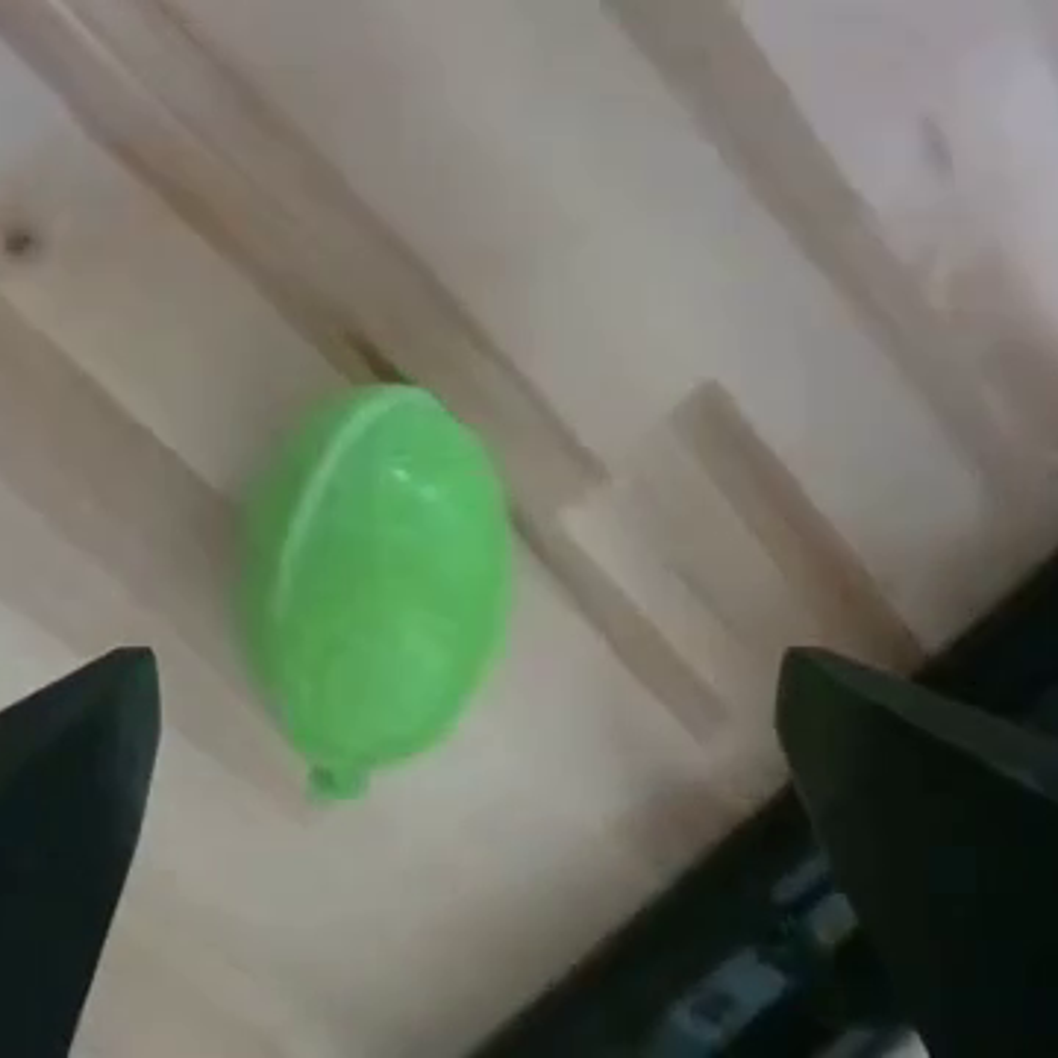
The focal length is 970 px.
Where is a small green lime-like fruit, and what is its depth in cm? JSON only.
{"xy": [374, 577], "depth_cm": 16.9}
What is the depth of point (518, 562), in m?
0.205
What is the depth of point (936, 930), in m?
0.083
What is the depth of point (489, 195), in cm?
17.9
